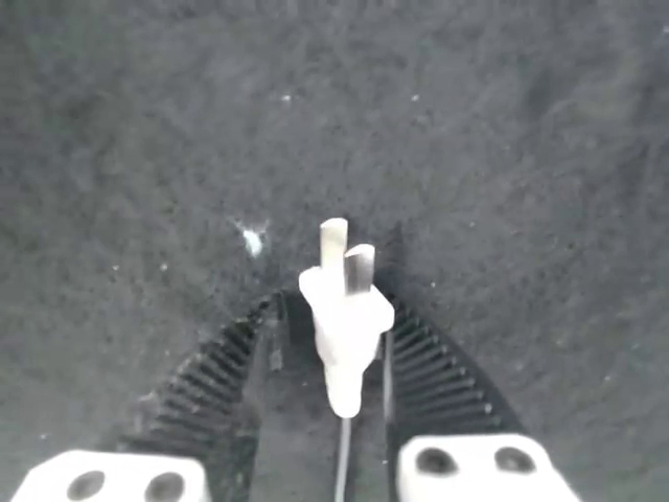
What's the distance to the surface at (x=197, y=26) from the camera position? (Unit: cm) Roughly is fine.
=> Depth: 9 centimetres.
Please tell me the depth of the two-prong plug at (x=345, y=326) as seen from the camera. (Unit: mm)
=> It's about 104 millimetres away.
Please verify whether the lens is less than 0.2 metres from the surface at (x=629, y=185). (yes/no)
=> yes
